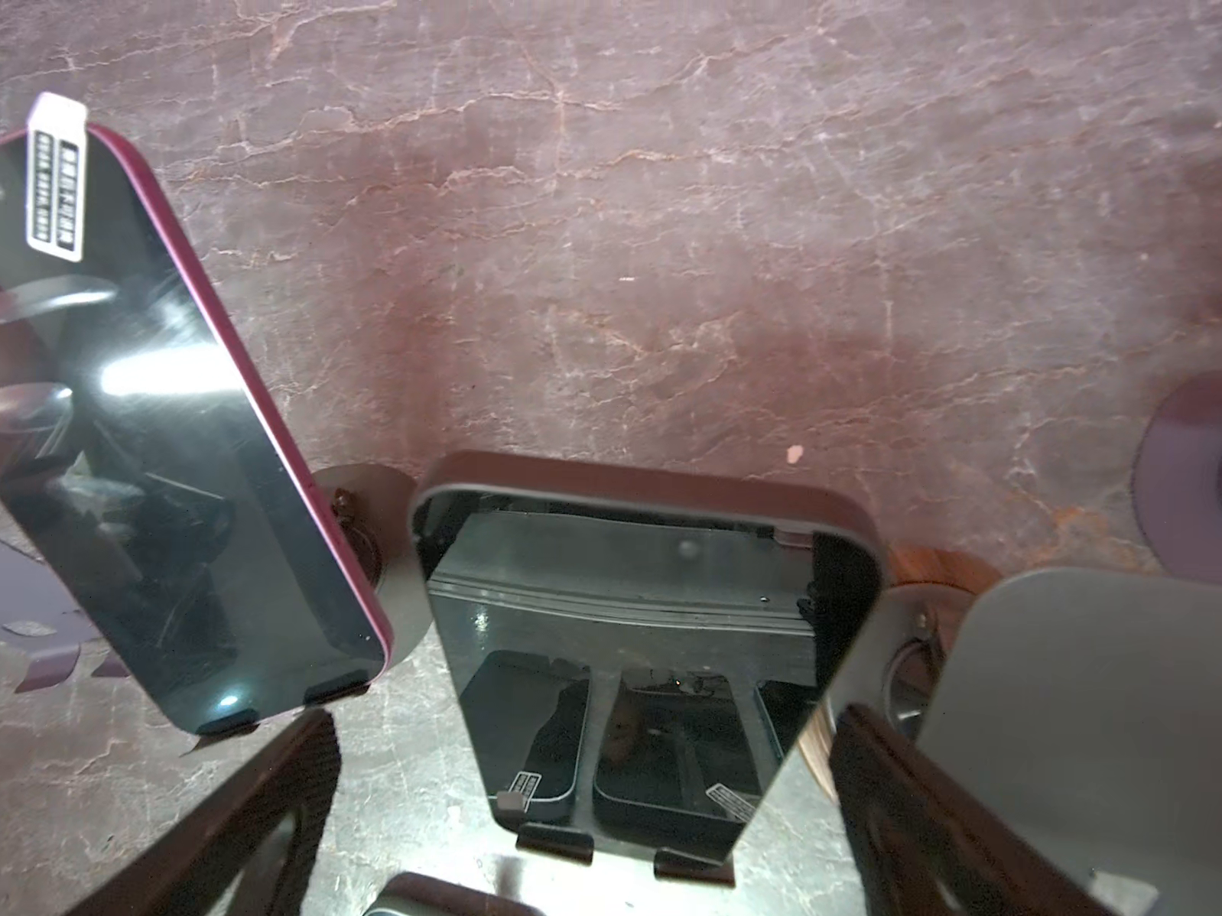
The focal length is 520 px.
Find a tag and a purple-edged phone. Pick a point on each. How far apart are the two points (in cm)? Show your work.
Tag: at (59, 116), depth ≈ 10.5 cm
Purple-edged phone: at (84, 374), depth ≈ 12.1 cm
Difference in the image plane ≈ 4.8 cm
Depth difference = 12.1 - 10.5 = 1.6 cm
Straight-line distance = sqrt(difference in the image plane^2 + depth difference^2) = sqrt(4.8^2 + 1.6^2) = 5.1 cm
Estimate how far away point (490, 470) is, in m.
0.074
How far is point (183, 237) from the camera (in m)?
0.118
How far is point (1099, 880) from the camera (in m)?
0.114
